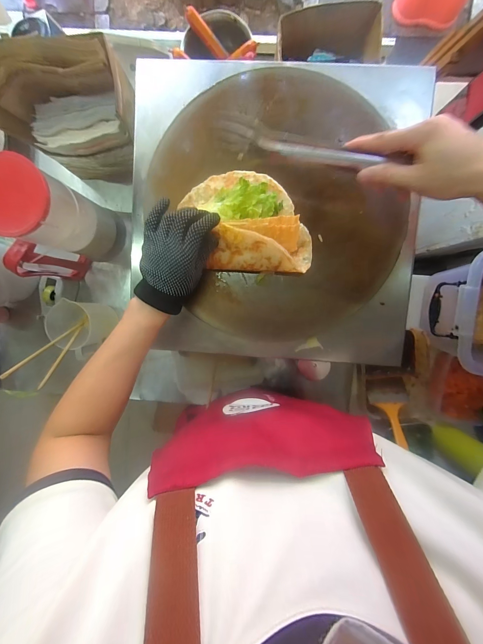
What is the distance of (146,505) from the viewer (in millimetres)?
231

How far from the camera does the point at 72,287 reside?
618 millimetres

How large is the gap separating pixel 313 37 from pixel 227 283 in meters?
0.495

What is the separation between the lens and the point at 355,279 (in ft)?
1.301

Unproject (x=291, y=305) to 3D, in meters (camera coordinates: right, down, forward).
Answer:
(0.076, -0.025, 0.406)

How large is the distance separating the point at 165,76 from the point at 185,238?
322 millimetres

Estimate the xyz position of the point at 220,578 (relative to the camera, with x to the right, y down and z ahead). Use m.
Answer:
(-0.014, 0.171, 0.178)

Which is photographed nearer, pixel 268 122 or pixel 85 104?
pixel 268 122

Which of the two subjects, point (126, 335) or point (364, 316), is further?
point (364, 316)

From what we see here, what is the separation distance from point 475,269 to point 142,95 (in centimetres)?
61.8

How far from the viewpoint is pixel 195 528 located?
20.8 centimetres

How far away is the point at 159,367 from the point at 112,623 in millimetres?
516

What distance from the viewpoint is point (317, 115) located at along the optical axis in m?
0.395

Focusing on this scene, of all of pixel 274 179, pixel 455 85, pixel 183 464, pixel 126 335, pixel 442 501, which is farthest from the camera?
pixel 455 85

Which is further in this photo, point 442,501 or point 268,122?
point 268,122

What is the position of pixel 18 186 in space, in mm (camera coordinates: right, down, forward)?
(-316, -192, 378)

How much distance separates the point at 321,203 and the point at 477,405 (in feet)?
1.867

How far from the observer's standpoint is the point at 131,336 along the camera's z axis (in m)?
0.332

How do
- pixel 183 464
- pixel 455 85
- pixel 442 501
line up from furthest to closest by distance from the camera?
1. pixel 455 85
2. pixel 183 464
3. pixel 442 501

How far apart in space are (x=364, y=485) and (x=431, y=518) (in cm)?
4.7

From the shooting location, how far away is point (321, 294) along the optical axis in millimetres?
399

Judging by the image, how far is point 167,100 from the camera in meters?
0.432

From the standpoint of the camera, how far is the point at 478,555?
17.3 centimetres
